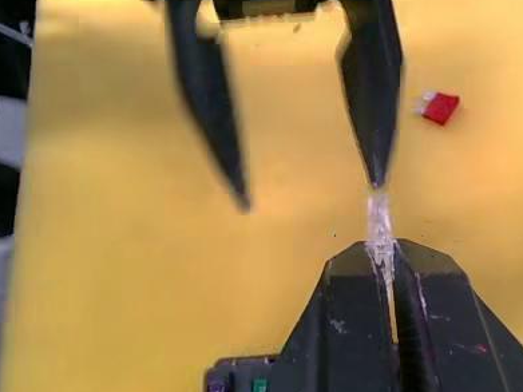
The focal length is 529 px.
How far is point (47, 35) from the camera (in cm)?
31.6
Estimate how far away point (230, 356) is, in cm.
20.1
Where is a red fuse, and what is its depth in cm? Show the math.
Position in the image: (439, 107)
Endpoints: (421, 98), (453, 113)
Size in the image = sqrt((453 - 421)^2 + (113 - 98)^2) = 35 px
True size: about 1.8 cm
Distance = focal length * true size / size in the image = 529 * 1.8 / 35 = 27.2 cm
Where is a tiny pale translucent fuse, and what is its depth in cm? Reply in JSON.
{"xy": [376, 223], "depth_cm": 10.0}
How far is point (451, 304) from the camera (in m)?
0.072
